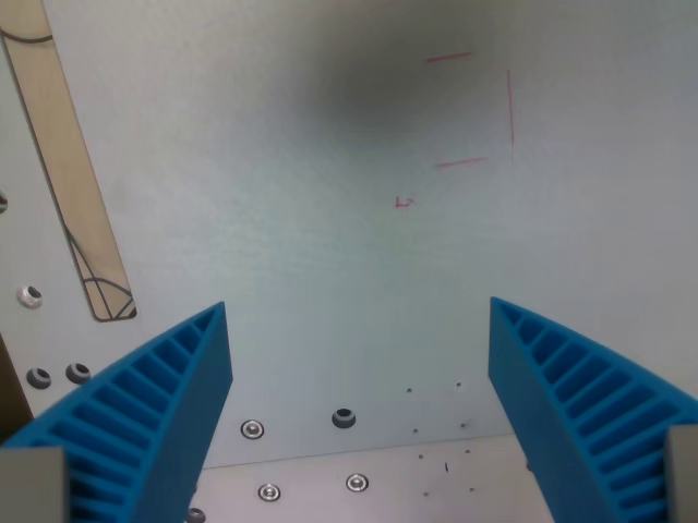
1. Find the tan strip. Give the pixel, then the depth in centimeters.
[65, 163], 51.4 cm
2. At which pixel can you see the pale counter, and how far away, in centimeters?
[273, 218], 53.3 cm
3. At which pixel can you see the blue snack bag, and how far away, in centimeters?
no blue snack bag visible
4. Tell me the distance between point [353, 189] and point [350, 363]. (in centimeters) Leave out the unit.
16.8
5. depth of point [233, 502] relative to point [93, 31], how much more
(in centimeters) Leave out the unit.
20.9
